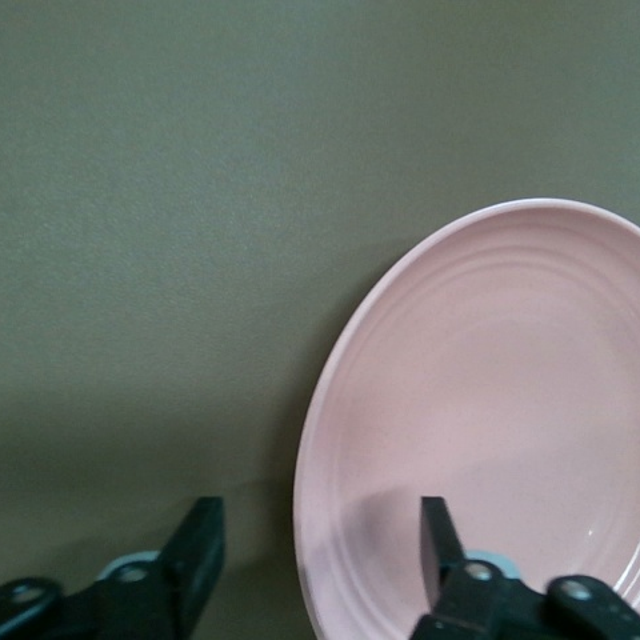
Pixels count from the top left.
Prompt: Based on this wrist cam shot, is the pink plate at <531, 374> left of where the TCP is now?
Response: No.

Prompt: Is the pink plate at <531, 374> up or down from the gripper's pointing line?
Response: up

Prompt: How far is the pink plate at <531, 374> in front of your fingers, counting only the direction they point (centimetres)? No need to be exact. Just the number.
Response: 5

